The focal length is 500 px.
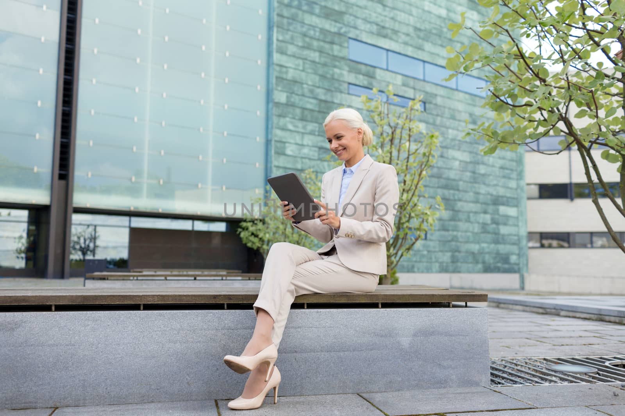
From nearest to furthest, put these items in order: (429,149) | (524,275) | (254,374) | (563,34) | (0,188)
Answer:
(254,374) → (563,34) → (429,149) → (0,188) → (524,275)

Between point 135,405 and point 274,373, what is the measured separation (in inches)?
35.9

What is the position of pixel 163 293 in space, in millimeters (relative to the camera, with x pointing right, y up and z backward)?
(-1025, -588, -3412)

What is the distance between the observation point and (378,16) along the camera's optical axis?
25453 millimetres

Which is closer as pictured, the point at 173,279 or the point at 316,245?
the point at 173,279

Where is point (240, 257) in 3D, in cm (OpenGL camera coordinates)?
(-313, -215, -2147)

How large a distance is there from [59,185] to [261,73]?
9.33m

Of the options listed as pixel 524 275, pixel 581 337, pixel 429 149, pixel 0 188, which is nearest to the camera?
pixel 581 337

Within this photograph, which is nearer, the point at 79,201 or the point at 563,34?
the point at 563,34

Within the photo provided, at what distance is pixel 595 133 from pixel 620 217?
30.8m

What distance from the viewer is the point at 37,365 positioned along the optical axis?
3131 mm

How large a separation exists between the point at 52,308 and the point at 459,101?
90.6 ft

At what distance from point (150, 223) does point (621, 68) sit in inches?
711

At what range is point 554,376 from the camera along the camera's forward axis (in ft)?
14.3

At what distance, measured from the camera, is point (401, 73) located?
85.8 feet

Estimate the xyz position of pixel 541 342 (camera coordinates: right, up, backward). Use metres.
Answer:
(2.98, -1.75, -6.45)

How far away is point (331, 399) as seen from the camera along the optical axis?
345 cm

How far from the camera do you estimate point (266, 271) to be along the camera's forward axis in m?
3.39

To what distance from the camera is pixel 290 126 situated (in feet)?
70.8

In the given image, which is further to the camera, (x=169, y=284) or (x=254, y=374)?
(x=169, y=284)

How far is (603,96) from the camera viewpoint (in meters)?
5.32

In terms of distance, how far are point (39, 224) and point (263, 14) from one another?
12.6 meters

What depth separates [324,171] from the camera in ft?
73.7
